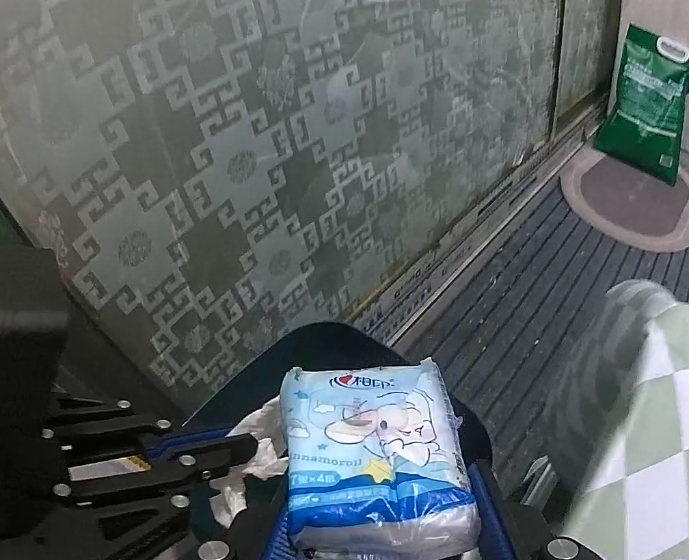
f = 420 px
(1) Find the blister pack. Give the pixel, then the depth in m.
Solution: I don't see the blister pack anywhere in the frame.
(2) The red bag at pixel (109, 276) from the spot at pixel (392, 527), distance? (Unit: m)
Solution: I'd need a view that shows the red bag, and this one doesn't.
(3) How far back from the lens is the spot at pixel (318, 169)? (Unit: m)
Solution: 0.406m
